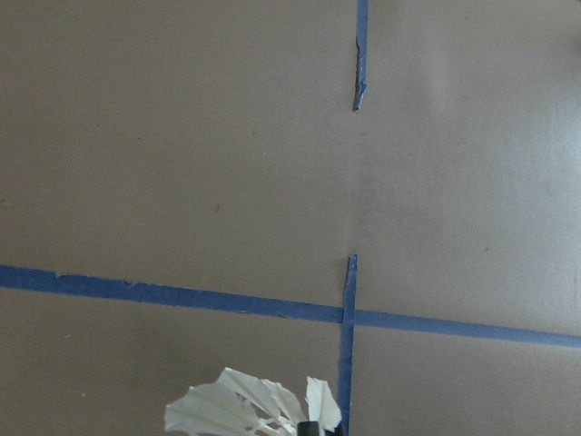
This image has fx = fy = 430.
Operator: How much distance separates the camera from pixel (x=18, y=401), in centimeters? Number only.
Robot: 18.7
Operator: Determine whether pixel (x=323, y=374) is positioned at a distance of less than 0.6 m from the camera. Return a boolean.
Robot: True
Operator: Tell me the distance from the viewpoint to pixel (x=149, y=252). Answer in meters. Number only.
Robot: 0.224
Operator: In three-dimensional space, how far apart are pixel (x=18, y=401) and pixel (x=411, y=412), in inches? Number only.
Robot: 8.8
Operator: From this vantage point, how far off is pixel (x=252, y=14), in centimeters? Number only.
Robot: 28.4
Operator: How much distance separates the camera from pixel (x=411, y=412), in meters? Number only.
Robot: 0.280
